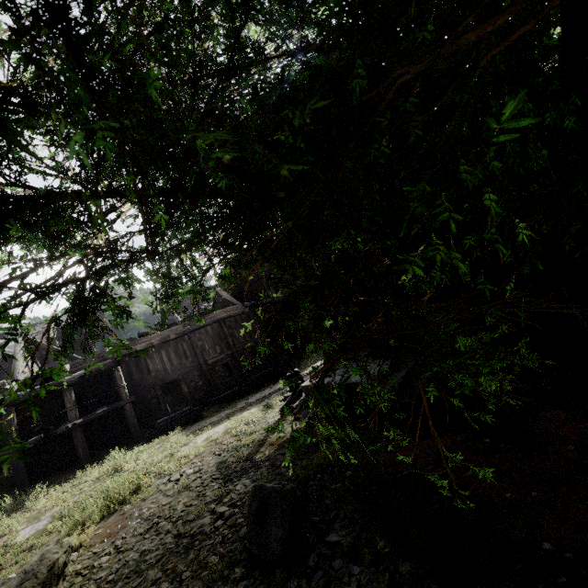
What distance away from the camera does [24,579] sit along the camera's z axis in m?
4.97

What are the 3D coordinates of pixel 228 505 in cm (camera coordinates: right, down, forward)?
(-149, 481, 668)

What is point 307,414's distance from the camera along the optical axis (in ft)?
34.3

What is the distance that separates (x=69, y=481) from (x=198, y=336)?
33.4 ft

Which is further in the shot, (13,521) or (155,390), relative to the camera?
(155,390)

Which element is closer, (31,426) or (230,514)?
(230,514)

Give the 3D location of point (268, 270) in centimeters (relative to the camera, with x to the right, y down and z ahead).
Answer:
(-222, -206, 2588)

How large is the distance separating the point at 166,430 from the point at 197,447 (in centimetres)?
512

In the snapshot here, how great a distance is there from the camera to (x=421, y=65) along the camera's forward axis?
0.74 m

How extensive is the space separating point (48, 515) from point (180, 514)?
5960 mm

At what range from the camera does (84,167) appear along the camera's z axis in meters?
1.14

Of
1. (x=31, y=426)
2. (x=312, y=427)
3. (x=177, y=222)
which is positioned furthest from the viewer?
(x=31, y=426)

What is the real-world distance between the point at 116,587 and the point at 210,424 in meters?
8.76

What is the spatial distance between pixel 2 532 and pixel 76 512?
289 centimetres

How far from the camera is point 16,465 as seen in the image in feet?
43.2

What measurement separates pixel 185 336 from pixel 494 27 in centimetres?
2169

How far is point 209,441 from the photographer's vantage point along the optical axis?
11.5 metres

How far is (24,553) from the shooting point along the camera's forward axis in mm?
7656

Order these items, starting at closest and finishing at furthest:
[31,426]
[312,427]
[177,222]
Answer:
1. [177,222]
2. [312,427]
3. [31,426]

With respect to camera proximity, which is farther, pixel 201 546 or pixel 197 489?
pixel 197 489

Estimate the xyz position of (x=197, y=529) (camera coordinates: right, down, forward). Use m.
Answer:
(-2.04, 4.97, 6.20)

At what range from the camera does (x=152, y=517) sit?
283 inches

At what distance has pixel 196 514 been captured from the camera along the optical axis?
6777mm
